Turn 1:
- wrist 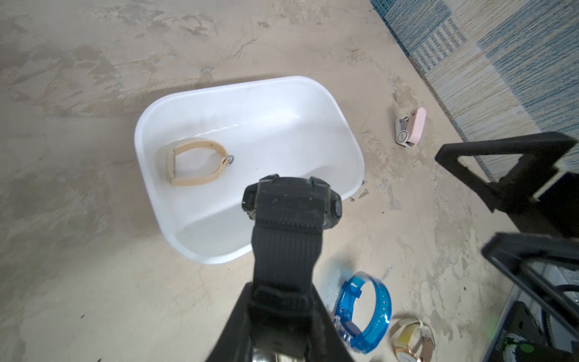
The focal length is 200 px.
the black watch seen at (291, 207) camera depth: 7.6 centimeters
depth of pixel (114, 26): 27.8 centimeters
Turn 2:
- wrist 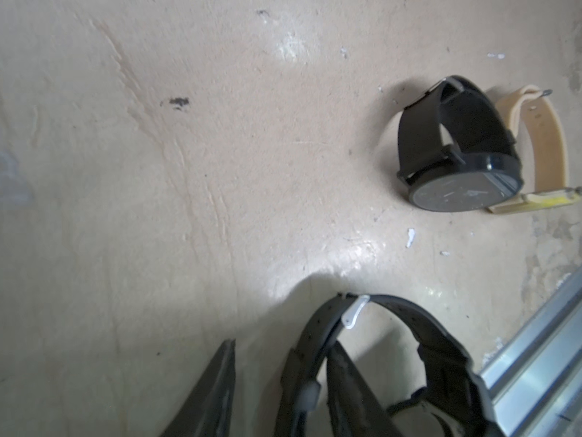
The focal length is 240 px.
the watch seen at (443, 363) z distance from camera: 10.3 centimeters
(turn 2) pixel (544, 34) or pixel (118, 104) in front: pixel (118, 104)
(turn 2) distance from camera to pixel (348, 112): 11.8 centimeters
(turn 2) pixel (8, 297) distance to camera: 7.6 centimeters
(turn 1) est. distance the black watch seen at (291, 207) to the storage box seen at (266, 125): 24.0 centimeters
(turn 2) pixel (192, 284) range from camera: 9.3 centimeters
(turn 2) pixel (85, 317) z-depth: 8.2 centimeters
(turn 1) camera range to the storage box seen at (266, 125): 30.1 centimeters
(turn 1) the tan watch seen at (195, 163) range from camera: 25.0 centimeters
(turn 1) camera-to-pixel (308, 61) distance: 38.5 centimeters
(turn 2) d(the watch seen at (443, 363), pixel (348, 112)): 11.0 centimeters
